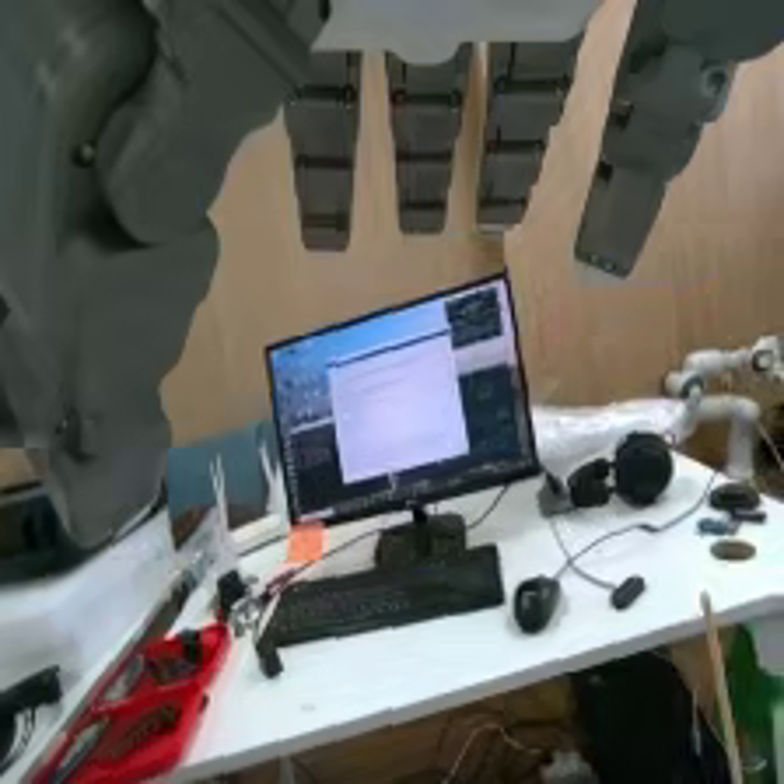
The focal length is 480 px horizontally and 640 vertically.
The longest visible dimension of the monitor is 0.53 meters.
